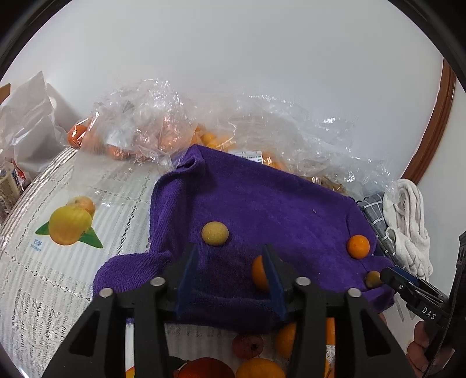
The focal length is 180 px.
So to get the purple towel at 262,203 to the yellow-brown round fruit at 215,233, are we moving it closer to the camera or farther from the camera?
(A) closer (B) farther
(A) closer
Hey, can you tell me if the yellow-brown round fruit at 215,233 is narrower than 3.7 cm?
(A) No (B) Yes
(B) Yes
